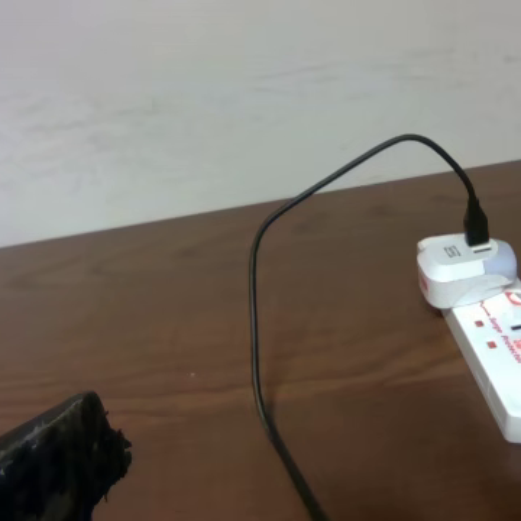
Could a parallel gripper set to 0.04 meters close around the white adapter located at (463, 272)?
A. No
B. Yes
A. No
